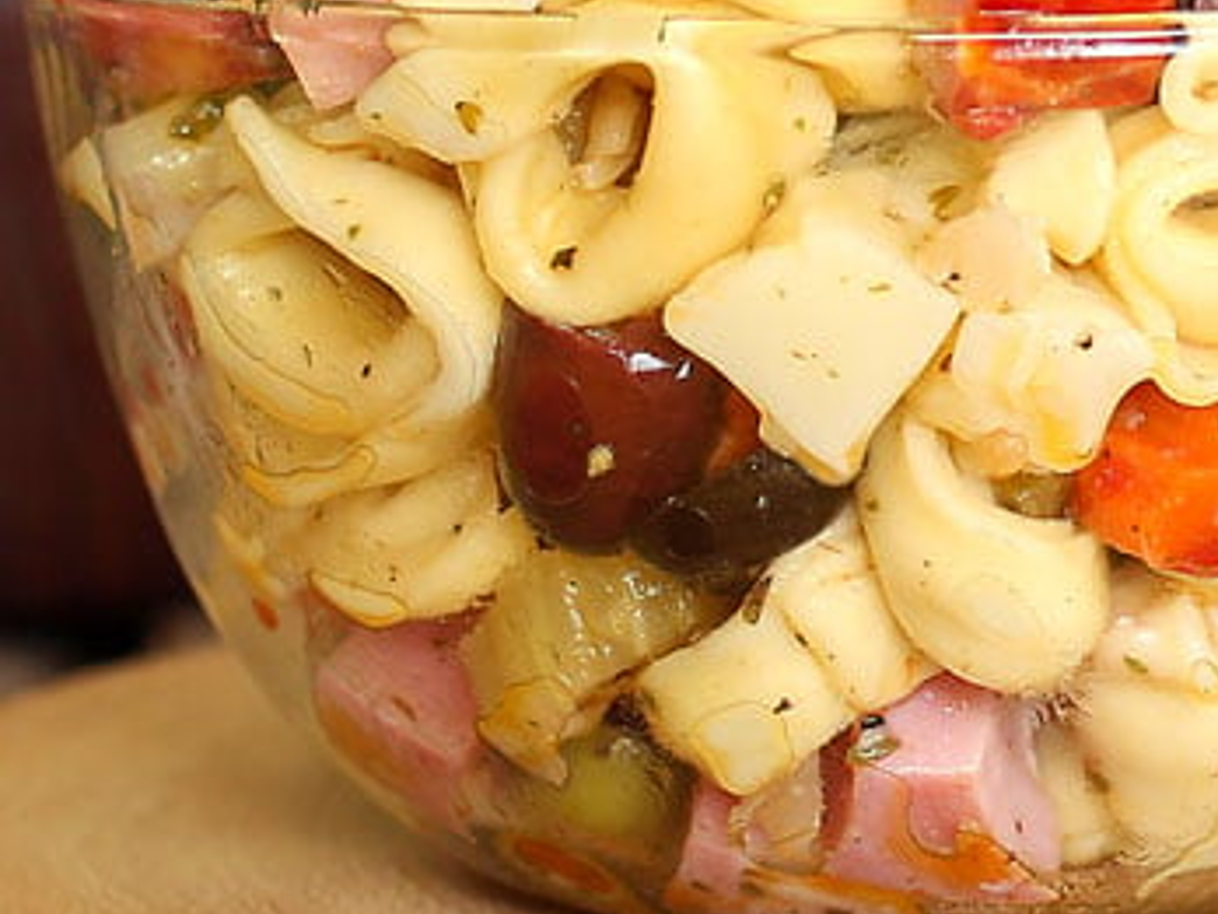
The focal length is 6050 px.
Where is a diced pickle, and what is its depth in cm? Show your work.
Location: (572, 642)
Endpoints: (481, 712), (684, 579)
Span in the image = √((684 − 481)² + (712 − 579)²) = 243 px
Actual span ≈ 1.9 cm
Depth = focal length × actual span / span in the image = 6050 × 1.9 / 243 = 47.3 cm
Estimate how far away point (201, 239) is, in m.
0.49
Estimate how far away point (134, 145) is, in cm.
49.6
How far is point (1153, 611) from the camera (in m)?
0.47
